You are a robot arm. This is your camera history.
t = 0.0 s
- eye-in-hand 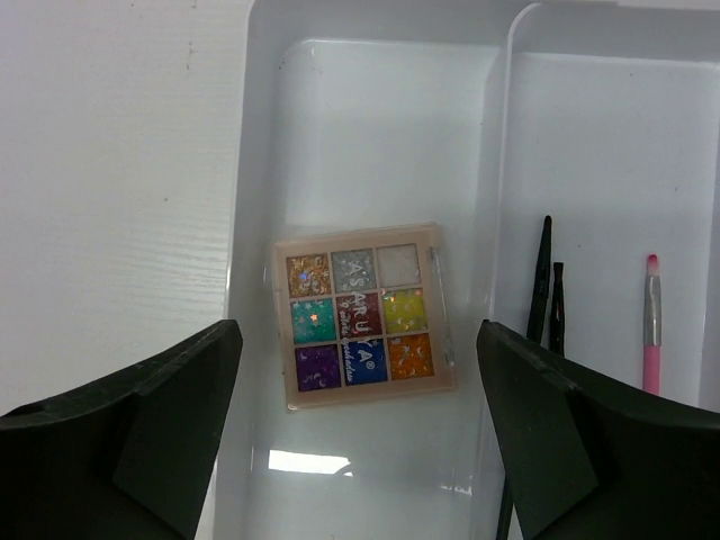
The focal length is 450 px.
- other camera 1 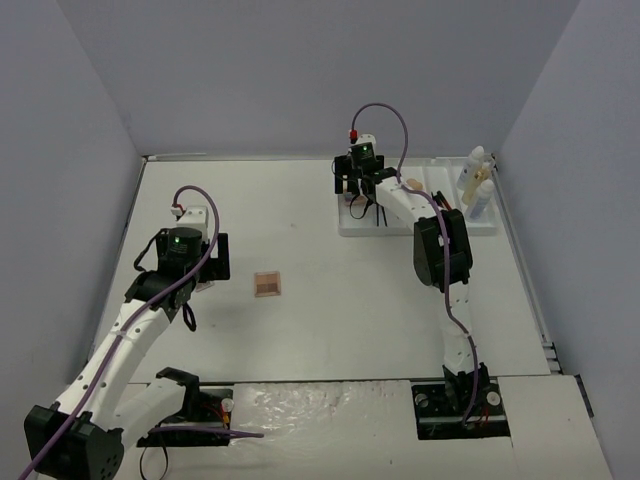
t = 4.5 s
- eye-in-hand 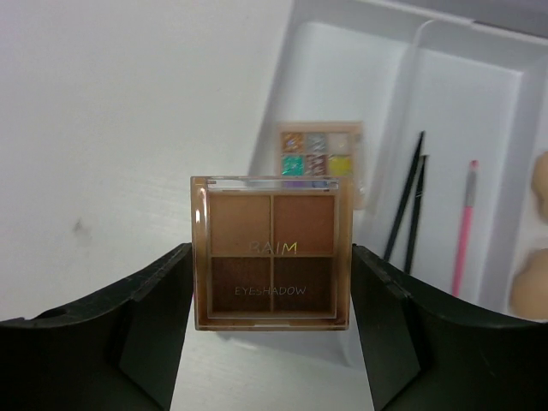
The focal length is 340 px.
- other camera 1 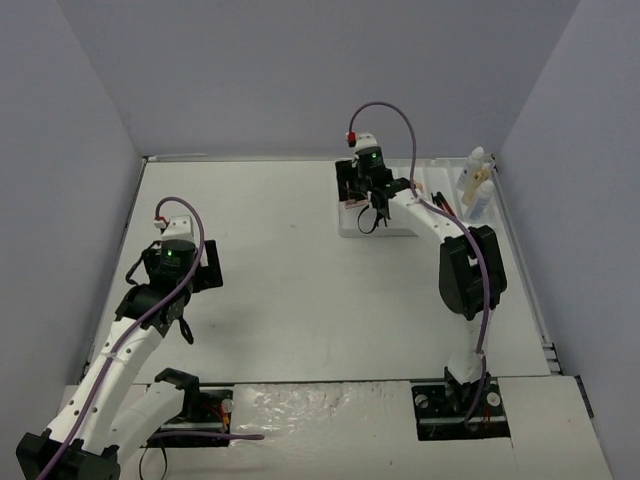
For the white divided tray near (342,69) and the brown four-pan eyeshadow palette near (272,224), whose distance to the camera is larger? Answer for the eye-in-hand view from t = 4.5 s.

The white divided tray

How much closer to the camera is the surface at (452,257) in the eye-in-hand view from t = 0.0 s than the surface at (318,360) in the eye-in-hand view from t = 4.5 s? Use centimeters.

6.7 centimeters

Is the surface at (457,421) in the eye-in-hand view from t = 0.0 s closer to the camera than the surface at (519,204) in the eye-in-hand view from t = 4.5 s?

Yes

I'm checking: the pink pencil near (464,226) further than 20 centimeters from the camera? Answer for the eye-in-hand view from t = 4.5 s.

Yes

